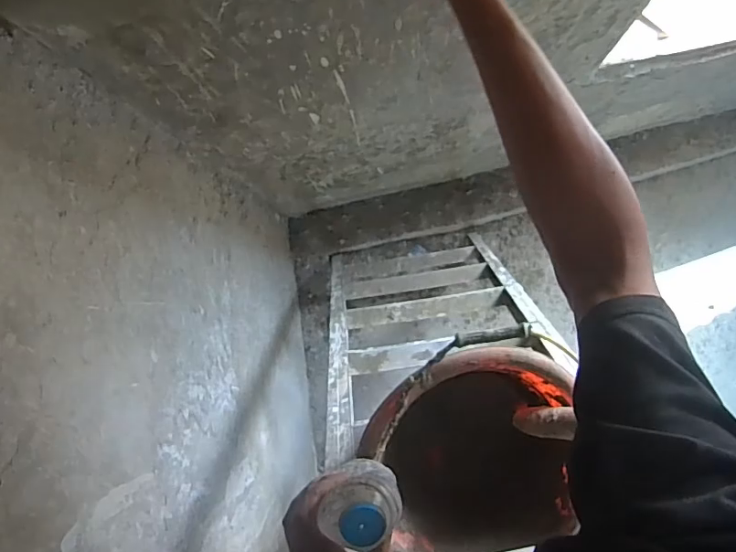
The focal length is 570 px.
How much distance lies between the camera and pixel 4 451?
0.46 meters

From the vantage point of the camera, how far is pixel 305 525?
41.4 centimetres

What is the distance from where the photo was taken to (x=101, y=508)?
627mm

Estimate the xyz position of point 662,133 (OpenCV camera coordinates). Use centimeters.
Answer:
(128.0, -54.1, 212.1)

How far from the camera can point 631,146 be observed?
2121 mm

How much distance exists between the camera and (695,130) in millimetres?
2119

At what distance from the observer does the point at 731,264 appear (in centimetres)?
219.1

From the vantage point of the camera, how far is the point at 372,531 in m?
0.36

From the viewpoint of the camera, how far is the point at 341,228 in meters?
2.23

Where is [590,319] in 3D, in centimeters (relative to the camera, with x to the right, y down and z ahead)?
(14.5, 3.2, 34.7)

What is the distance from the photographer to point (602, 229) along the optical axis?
362mm

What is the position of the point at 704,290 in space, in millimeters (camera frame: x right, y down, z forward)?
(1528, 130, 2231)
